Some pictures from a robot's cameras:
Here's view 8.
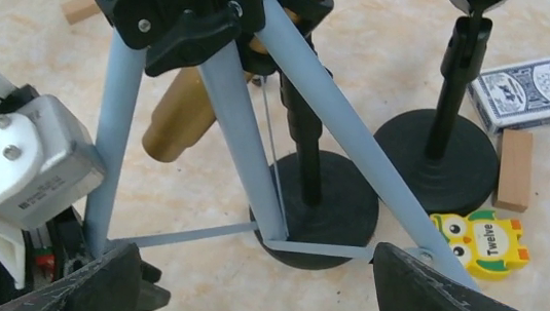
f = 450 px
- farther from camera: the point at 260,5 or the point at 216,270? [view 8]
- My answer is the point at 216,270.
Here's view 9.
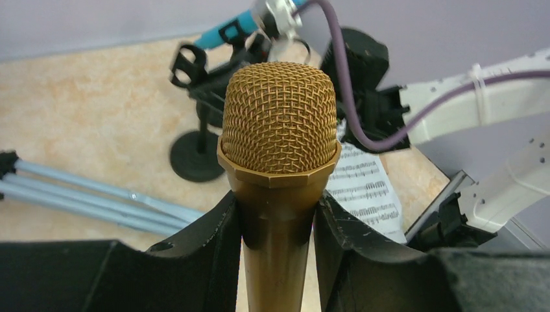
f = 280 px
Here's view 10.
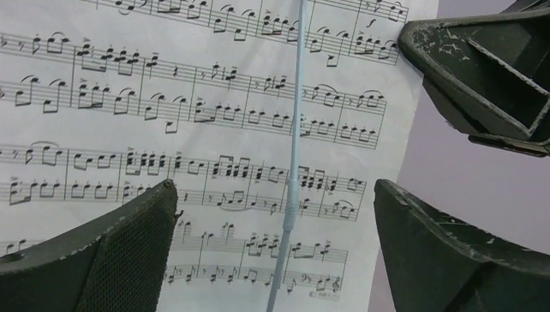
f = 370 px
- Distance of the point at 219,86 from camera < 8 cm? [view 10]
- nope
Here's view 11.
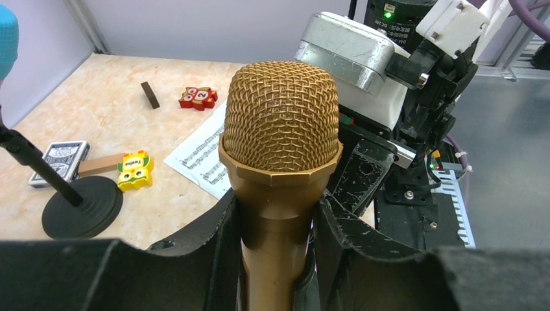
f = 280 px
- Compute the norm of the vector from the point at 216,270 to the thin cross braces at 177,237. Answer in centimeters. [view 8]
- Around 4.4 cm.
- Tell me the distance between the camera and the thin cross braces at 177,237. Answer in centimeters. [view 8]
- The thin cross braces at 177,237 sit about 36.4 cm away.
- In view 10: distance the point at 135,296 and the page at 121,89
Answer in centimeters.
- Straight line: 8.5 cm.
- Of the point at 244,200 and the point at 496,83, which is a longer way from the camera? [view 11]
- It's the point at 496,83.
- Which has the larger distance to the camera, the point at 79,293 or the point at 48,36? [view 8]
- Probably the point at 48,36.
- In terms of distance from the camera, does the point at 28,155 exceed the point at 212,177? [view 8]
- nope
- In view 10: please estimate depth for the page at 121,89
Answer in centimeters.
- I'd say 15.2 cm.
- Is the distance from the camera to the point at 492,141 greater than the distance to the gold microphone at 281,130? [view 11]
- yep
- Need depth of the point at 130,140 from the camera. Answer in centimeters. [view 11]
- Depth: 53.0 cm.
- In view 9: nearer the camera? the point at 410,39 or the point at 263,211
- The point at 263,211 is closer to the camera.
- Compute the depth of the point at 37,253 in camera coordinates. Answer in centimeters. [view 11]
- 3.3 cm or so.
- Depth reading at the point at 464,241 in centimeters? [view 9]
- Roughly 46.6 cm.
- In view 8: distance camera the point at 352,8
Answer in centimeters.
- Roughly 53.1 cm from the viewpoint.
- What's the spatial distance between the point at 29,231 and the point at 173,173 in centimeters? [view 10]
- 6.4 cm
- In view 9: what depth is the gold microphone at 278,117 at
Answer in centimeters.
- Its depth is about 9.5 cm.
